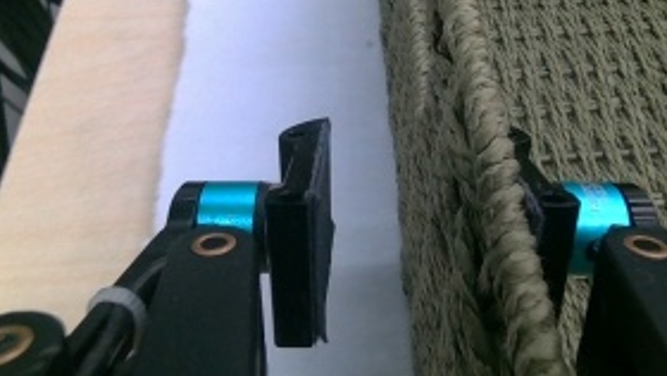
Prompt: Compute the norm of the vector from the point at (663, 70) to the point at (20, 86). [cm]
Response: It's about 111.7 centimeters.

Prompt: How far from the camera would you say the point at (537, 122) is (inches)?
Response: 8.7 inches.

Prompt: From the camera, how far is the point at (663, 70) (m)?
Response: Approximately 0.232 meters.

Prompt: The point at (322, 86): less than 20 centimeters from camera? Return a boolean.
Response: False

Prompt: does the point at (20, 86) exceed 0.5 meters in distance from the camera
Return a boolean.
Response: True

